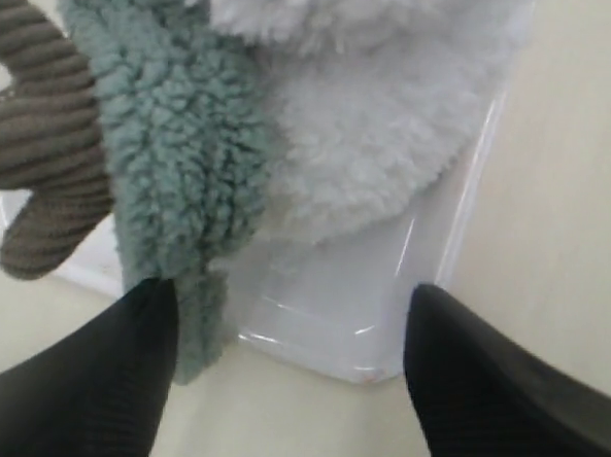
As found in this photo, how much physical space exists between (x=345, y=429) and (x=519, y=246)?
10.4 cm

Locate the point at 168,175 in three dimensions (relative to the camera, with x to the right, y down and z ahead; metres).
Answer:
(-0.028, -0.011, 0.104)

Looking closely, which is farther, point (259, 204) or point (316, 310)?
point (316, 310)

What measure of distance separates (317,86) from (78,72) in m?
0.055

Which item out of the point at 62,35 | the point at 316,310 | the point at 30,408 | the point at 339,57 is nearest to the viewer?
the point at 30,408

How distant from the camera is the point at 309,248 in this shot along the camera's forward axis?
0.213 metres

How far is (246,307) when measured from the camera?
0.699ft

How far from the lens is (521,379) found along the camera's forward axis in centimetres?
7.9

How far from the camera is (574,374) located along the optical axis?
8.25 inches

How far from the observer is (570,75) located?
21.9 centimetres

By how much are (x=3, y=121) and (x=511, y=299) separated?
0.624 ft

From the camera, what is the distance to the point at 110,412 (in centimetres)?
8.2

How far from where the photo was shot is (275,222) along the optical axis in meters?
0.153

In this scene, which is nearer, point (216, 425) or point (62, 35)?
point (62, 35)

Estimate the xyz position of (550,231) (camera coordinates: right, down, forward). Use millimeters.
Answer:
(102, 1, 214)

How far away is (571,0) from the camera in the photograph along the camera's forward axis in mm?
222

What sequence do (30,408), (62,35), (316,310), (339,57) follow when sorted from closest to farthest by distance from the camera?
(30,408), (62,35), (339,57), (316,310)

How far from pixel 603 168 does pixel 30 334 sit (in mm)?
255

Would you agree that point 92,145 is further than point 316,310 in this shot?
No

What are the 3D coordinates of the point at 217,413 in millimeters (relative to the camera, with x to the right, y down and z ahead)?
(-37, 78, 218)

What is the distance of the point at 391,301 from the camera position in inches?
8.31

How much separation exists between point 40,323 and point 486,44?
20.8 centimetres

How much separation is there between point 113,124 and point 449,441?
0.289 ft
